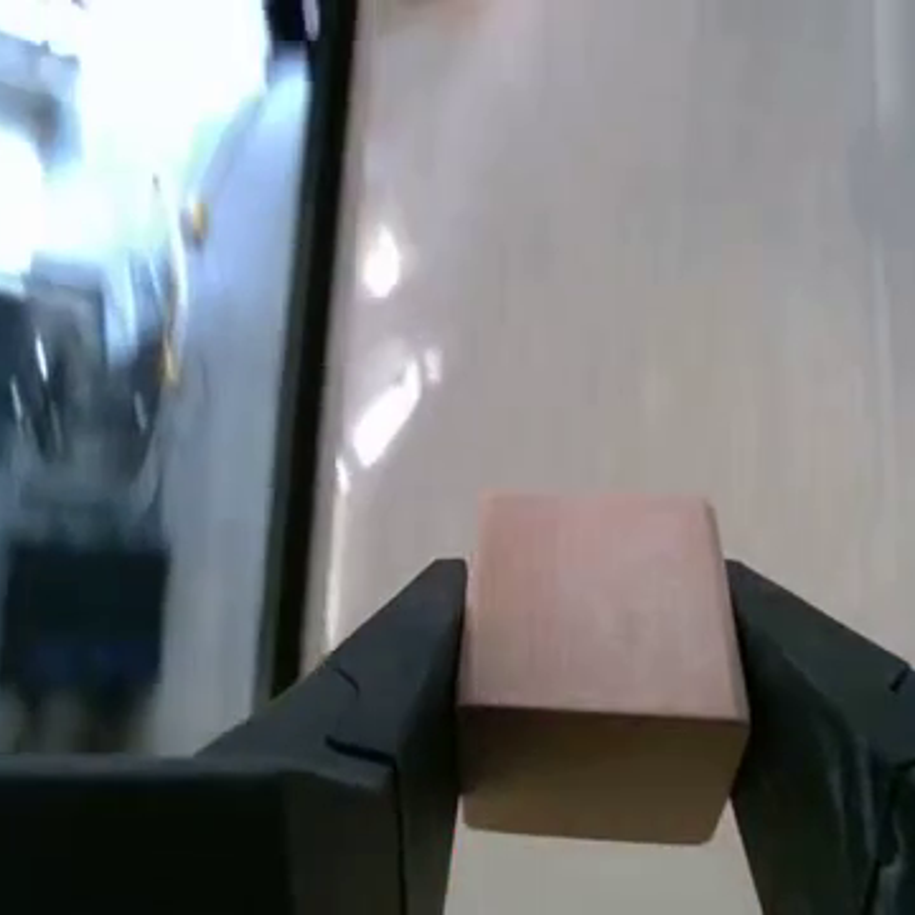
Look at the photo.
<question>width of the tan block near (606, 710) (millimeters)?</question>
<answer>27 mm or so.</answer>
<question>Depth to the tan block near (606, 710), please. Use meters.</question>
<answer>The tan block near (606, 710) sits about 0.077 m away.</answer>
